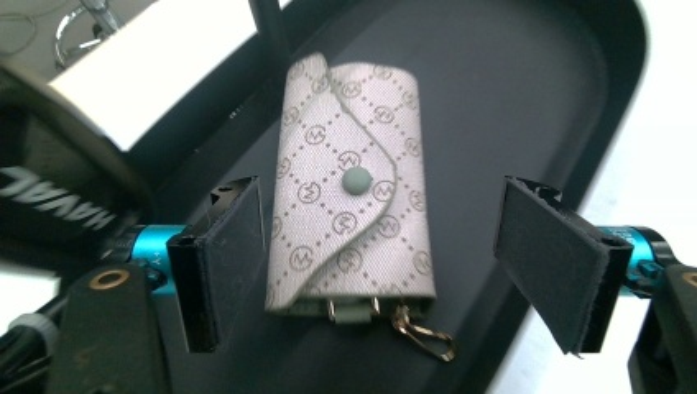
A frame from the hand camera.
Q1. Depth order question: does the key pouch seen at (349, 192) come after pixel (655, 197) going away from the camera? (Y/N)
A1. N.

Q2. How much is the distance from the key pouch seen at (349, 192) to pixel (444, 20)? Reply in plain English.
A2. 14.4 cm or so.

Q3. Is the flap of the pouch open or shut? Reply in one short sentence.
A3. The flap is shut.

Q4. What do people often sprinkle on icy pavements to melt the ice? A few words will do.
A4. Salt or grit

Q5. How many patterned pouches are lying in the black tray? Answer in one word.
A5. One

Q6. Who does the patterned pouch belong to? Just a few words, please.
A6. Can't tell from the photo

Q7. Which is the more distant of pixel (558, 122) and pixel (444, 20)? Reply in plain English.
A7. Pixel (444, 20), by depth.

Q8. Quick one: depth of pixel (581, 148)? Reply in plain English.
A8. Roughly 16.8 cm.

